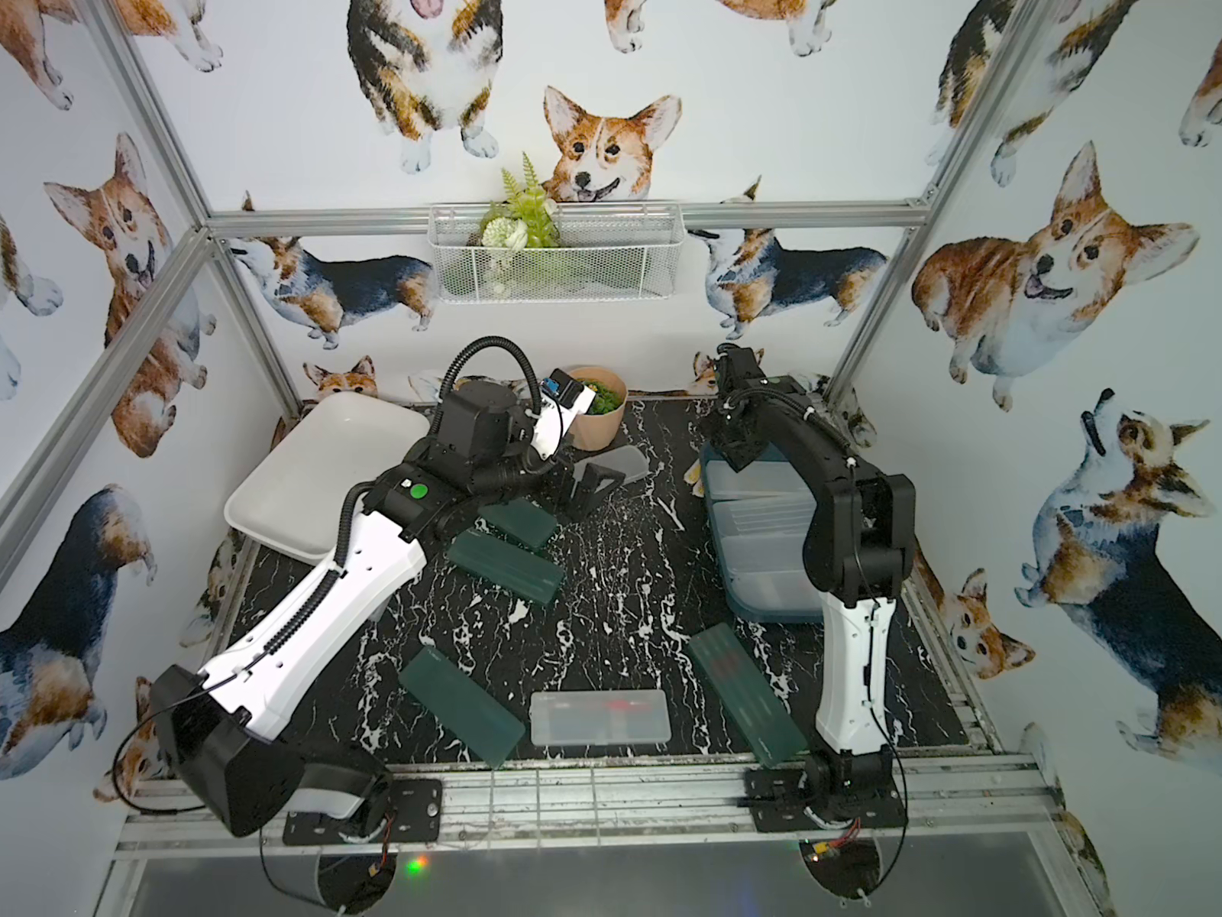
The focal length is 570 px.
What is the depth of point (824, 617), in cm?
64.3
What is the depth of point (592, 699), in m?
0.836
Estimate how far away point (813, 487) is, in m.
0.641
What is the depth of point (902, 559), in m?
0.605
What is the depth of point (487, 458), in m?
0.552
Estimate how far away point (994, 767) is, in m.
0.799
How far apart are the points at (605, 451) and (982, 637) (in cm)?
68.2
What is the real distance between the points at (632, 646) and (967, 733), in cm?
49.0
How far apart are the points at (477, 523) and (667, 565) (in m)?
0.347
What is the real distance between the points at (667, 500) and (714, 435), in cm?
18.9
